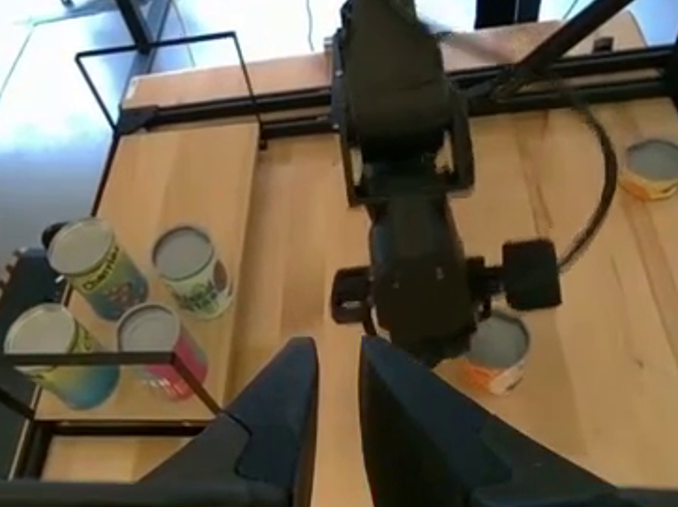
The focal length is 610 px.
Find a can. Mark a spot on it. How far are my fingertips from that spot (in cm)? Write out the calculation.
Where the fingertips would meet: at (333, 363), depth ~ 11.0 cm
Can: at (87, 257), depth ~ 59.2 cm
Ahead = object depth - fingertip depth = 59.2 - 11.0 = 48.2 cm
Right of the fingertips ~ -19.6 cm
Down from the fingertips ~ -1.9 cm
Distance = sqrt(ahead**2 + right**2 + down**2) = sqrt(48.2**2 + (-19.6)**2 + (-1.9)**2) = 52.1 cm
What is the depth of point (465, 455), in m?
0.064
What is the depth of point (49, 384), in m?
0.555
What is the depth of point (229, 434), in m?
0.068
